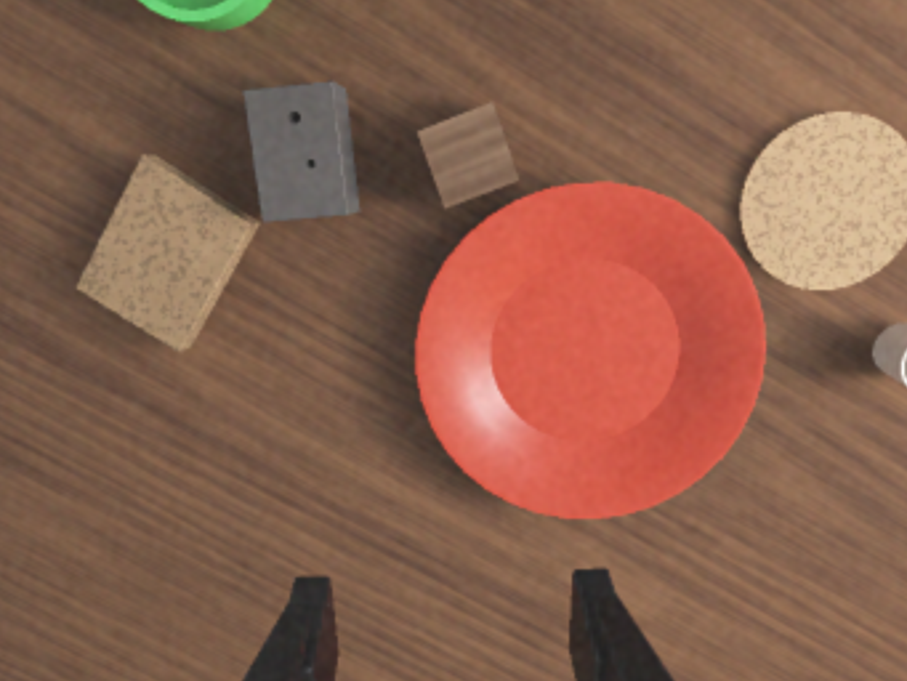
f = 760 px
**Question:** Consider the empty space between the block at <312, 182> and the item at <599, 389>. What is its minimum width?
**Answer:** 2.0 inches

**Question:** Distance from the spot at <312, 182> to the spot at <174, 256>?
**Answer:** 3.4 inches

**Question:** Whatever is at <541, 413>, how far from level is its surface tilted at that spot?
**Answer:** 1 degree

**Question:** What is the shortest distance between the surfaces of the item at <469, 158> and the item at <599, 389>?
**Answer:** 0.3 inches

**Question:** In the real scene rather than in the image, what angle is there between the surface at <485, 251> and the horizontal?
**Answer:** 27 degrees

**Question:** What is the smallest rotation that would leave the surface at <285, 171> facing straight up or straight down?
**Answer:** 0 degrees

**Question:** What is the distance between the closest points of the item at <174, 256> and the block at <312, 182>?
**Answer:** 0.4 inches

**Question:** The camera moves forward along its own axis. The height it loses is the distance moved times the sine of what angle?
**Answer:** 77 degrees

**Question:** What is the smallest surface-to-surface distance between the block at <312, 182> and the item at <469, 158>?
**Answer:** 1.5 inches

